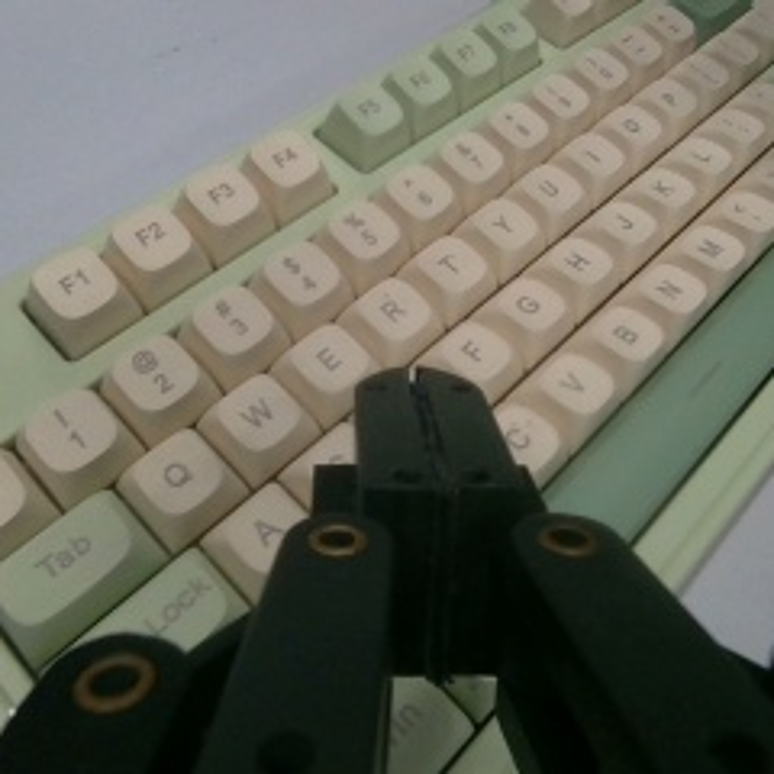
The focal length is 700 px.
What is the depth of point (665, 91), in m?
0.198
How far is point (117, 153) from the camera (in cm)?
22.1
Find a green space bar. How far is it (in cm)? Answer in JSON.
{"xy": [617, 485], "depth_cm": 13.4}
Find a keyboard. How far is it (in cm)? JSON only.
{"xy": [598, 214], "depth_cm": 17.2}
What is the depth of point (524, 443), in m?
0.136
